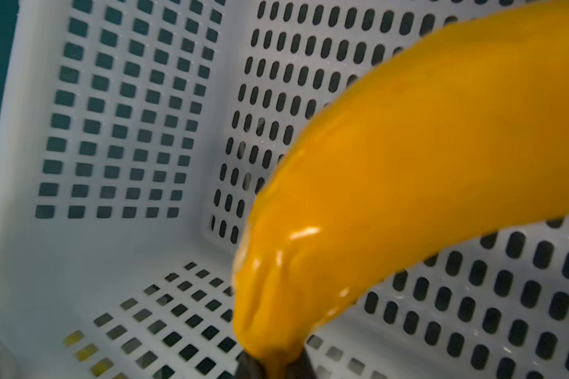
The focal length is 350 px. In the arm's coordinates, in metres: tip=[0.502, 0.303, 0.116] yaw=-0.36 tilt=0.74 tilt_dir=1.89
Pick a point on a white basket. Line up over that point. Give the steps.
White basket: pixel (550, 365)
Where the gripper would land: (359, 300)
Gap right in the picture ≈ 0.075 m
Gap up in the picture ≈ -0.015 m
Picture right, in the arm's axes = (cos(yaw), sin(yaw)) = (cos(-0.36), sin(-0.36)) = (0.936, -0.352)
Picture up, in the arm's axes = (-sin(yaw), cos(yaw)) = (0.352, 0.936)
Move = gap right * picture right + gap up * picture up = 0.075 * (0.936, -0.352) + (-0.015) * (0.352, 0.936) = (0.065, -0.040) m
New position = tip + move = (0.502, 0.303) + (0.065, -0.040) = (0.567, 0.263) m
Distance to move = sqrt(0.065^2 + (-0.040)^2) = 0.076 m
Lined up to begin with (within 0.02 m)? 0.076 >= 0.02, so no
